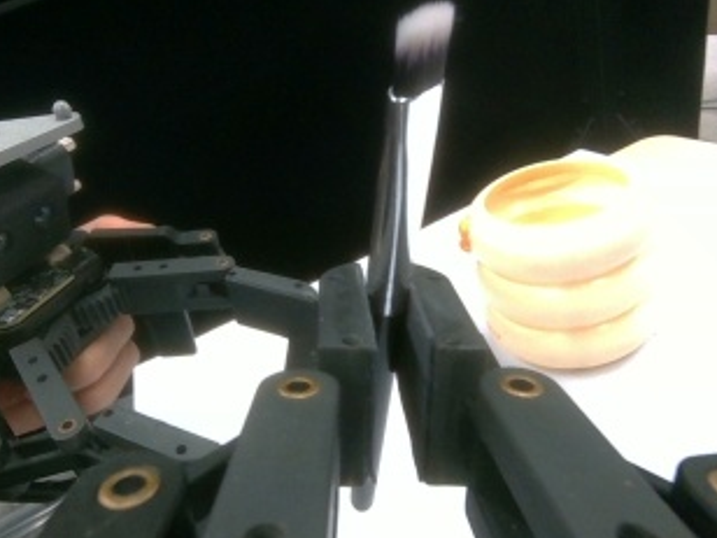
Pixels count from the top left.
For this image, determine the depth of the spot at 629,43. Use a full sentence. The spot at 629,43 appears at a camera distance of 49.9 in.
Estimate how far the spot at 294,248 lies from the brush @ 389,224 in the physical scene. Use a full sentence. The distance separating the brush @ 389,224 and the spot at 294,248 is roughly 43.1 in.
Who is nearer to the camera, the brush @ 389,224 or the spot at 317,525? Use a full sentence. Between the brush @ 389,224 and the spot at 317,525, the one closer to the camera is the spot at 317,525.
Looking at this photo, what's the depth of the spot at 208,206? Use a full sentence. From the viewpoint of this photo, the spot at 208,206 is 41.0 in away.
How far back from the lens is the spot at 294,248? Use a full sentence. Measured from the camera, the spot at 294,248 is 45.9 in away.
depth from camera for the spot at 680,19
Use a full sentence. In camera coordinates, the spot at 680,19 has a depth of 47.2 in.
